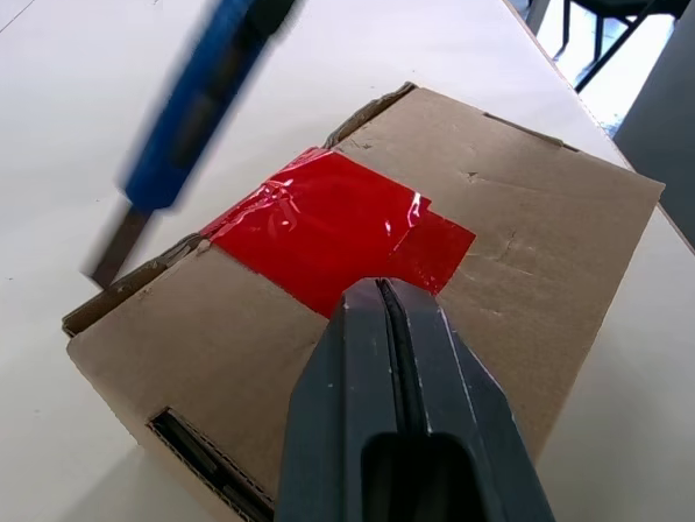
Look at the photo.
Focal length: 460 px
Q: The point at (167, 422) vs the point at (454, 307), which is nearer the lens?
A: The point at (167, 422).
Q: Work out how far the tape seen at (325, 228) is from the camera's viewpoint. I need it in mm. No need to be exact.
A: 119 millimetres.
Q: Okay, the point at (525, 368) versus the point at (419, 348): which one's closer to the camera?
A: The point at (419, 348).
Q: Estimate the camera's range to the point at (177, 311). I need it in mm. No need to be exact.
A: 100 millimetres.
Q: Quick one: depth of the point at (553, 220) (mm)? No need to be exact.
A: 126 millimetres.
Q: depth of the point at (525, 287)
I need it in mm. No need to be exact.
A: 111 millimetres.
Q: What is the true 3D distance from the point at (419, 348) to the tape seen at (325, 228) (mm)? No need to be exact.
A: 59 millimetres.
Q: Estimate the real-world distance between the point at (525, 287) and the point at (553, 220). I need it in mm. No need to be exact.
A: 27 millimetres.
